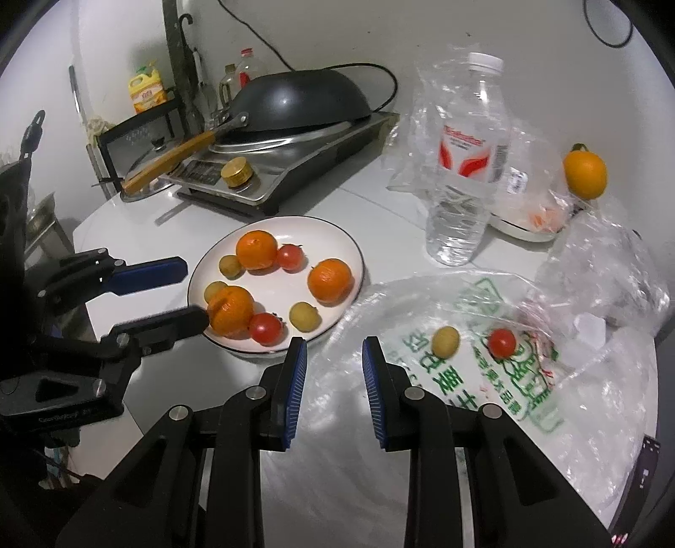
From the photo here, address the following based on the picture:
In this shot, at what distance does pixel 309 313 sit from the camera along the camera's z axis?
21.5cm

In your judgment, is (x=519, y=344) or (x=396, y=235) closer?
(x=519, y=344)

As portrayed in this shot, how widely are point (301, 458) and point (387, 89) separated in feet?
2.202

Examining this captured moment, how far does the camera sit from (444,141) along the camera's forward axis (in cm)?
19.9

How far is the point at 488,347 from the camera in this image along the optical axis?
0.660 feet

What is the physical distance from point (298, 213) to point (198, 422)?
12.91 inches

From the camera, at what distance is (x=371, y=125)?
1.389 feet

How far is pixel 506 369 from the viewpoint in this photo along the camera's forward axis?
0.185 meters

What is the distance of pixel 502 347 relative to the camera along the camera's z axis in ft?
0.602

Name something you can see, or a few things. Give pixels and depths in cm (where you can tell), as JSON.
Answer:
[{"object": "water bottle", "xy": [468, 160]}, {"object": "yellow fruit", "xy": [446, 340], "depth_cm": 19.1}, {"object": "white plate", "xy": [338, 240], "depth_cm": 27.4}, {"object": "printed plastic bag", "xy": [498, 380], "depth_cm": 18.0}, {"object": "induction cooker", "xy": [295, 160], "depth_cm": 31.0}, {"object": "upturned black wok", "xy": [295, 101], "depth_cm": 36.4}]

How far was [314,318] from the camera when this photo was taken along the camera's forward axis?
8.49 inches

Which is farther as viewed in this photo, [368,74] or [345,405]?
[368,74]

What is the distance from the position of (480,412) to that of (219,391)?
0.202 m

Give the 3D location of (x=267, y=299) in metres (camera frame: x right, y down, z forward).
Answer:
(-0.066, 0.024, 0.252)

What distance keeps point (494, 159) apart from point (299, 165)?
23.1cm

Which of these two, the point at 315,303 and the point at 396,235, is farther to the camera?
the point at 396,235

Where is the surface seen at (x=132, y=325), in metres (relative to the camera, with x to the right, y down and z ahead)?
(-0.097, 0.024, 0.095)

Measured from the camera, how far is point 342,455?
153 mm
